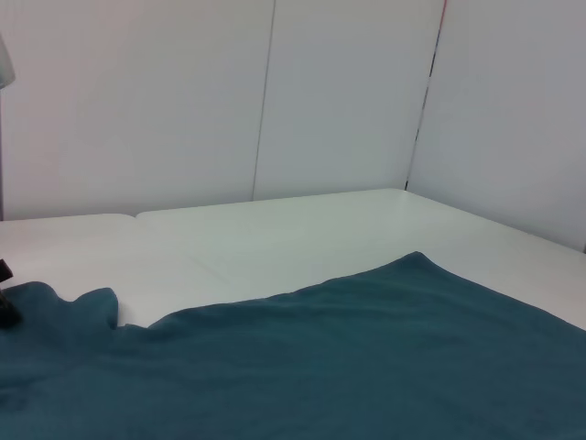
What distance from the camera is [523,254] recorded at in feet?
2.82

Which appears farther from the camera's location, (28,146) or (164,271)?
(28,146)

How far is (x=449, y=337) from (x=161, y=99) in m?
0.51

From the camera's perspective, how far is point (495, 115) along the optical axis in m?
1.02

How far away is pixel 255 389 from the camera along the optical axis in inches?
16.54

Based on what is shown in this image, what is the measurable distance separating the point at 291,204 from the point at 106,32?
1.285 ft

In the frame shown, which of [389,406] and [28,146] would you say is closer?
[389,406]

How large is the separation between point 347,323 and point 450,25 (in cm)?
74.9

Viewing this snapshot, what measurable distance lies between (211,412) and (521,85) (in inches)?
32.51

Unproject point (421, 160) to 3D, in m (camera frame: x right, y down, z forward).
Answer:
(0.257, -0.127, 1.163)

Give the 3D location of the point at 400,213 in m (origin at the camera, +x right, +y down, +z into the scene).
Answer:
(0.182, -0.015, 0.994)

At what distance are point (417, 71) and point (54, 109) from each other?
68.1 centimetres

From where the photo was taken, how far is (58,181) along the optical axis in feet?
2.46

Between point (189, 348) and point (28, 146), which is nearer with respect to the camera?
point (189, 348)

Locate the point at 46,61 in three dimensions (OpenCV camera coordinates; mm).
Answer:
(-310, -196, 688)

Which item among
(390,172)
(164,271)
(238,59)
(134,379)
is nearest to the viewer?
(134,379)

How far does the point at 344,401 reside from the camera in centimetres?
42.1

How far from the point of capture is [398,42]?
1036 mm

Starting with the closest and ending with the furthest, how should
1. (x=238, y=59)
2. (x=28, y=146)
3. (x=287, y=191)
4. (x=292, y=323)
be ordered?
(x=292, y=323) < (x=28, y=146) < (x=238, y=59) < (x=287, y=191)

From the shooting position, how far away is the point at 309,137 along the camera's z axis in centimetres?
99.4

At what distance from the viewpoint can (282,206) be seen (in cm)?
92.8

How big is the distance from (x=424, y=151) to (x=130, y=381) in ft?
2.89

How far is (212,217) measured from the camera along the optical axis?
0.82 meters
